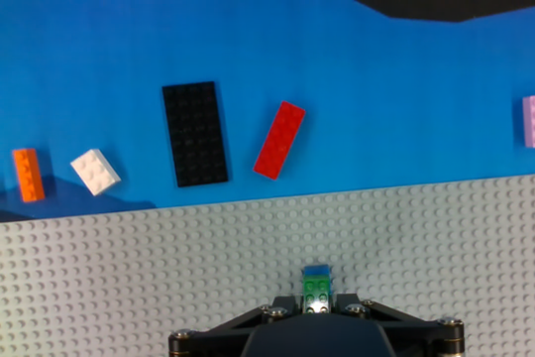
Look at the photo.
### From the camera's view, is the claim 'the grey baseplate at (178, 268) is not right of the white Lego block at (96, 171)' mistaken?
yes

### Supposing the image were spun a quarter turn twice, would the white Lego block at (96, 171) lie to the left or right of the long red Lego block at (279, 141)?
right

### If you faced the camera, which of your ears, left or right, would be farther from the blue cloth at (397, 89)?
right

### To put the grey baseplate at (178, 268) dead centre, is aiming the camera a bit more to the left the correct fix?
yes

